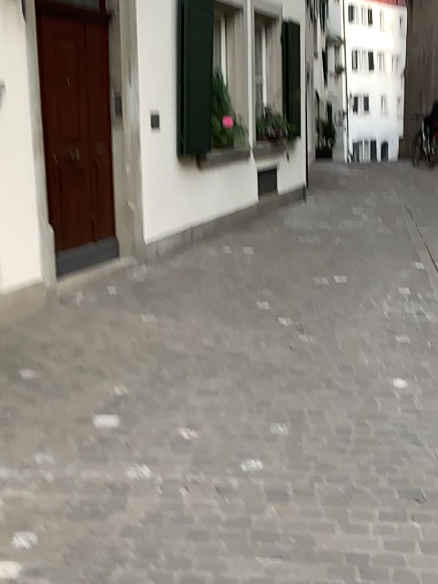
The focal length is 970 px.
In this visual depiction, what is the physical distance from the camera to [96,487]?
3.70 metres

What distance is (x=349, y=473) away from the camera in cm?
383

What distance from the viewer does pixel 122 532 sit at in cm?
332

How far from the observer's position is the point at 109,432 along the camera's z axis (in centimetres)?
428
